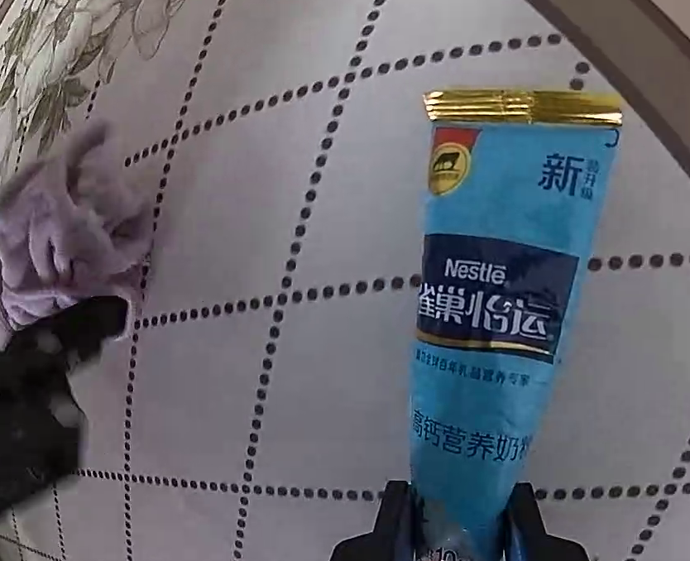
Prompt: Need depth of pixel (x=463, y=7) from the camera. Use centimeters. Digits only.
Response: 11.0

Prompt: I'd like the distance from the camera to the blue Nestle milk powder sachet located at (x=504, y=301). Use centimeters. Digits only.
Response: 10.0

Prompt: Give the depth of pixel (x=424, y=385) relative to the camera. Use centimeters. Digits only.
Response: 10.6

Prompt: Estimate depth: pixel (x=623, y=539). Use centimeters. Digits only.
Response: 9.7

